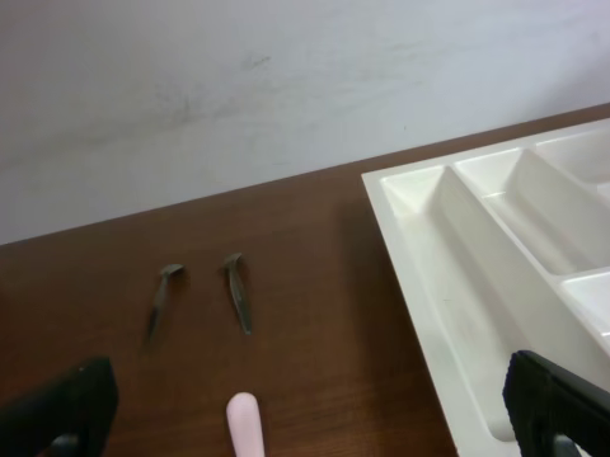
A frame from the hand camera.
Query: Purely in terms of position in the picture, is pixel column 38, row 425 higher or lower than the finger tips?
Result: In the picture, pixel column 38, row 425 appears lower than the finger tips.
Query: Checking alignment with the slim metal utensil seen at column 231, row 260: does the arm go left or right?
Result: That's left.
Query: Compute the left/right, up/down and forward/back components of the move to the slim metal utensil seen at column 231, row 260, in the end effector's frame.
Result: Go 9.1 cm left, 16.1 cm down and 32.5 cm forward.
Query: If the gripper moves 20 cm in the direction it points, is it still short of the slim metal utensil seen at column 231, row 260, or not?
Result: yes
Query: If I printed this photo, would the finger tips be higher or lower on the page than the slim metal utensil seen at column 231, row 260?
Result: The finger tips are lower in the photo.
